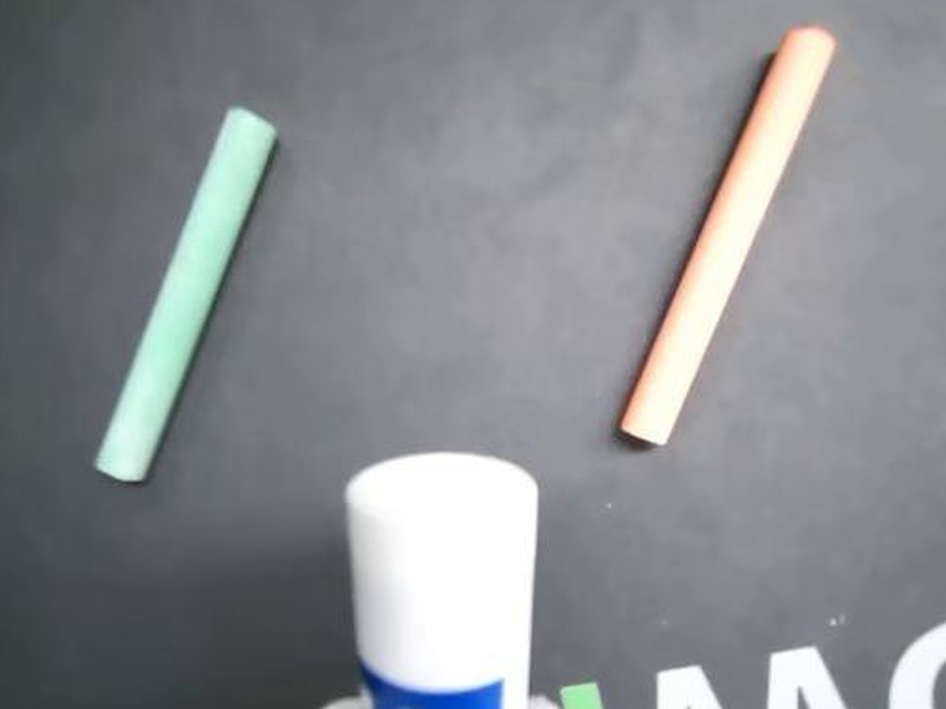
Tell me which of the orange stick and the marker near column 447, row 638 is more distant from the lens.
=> It would be the orange stick.
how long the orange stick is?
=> Around 7.8 cm long.
